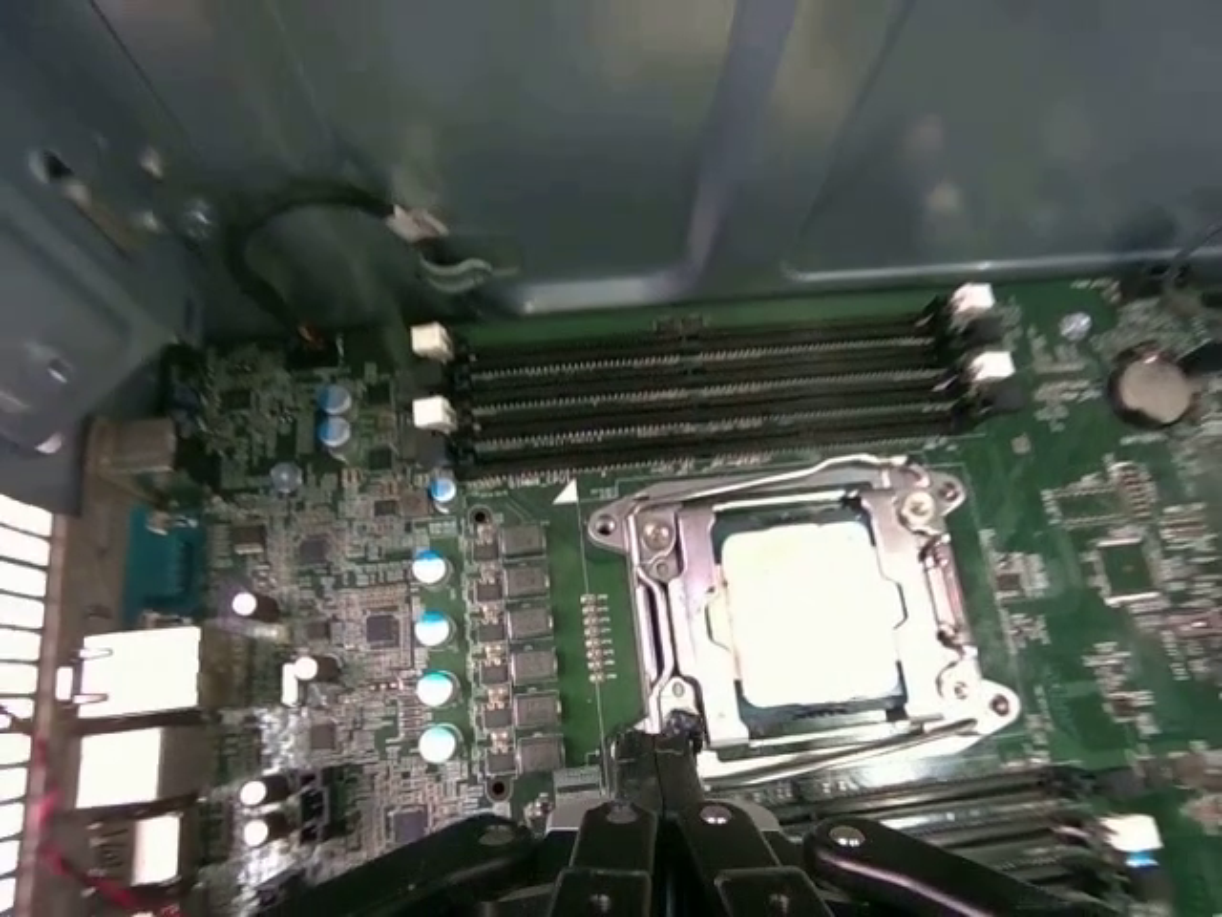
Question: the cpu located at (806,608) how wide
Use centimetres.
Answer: 5.0 centimetres

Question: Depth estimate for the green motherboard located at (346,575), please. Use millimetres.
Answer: 193 millimetres

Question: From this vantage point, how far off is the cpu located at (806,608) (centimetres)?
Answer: 18.9 centimetres

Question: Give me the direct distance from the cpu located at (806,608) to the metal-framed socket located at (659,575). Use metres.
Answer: 0.037 metres

